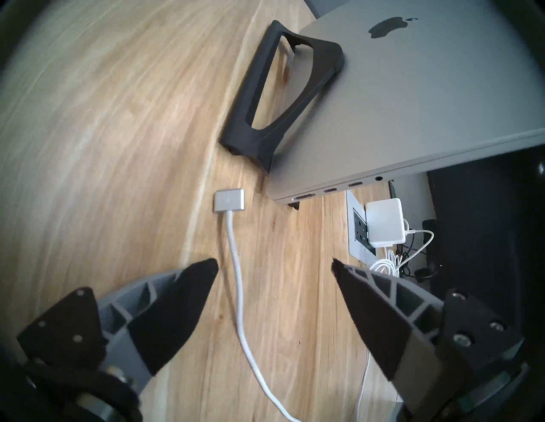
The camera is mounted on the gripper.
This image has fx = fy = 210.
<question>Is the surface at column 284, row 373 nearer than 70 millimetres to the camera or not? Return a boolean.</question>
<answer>false</answer>
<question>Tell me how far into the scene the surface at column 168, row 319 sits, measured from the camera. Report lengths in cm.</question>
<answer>Depth: 7.2 centimetres.</answer>
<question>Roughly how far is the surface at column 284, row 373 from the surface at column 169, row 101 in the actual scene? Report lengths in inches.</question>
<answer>The distance is about 8.2 inches.</answer>
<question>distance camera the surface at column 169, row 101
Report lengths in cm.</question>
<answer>About 11.0 centimetres from the camera.</answer>
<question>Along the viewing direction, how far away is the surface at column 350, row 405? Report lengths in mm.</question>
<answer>Approximately 253 millimetres.</answer>
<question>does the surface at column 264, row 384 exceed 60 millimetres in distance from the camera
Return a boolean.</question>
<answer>true</answer>
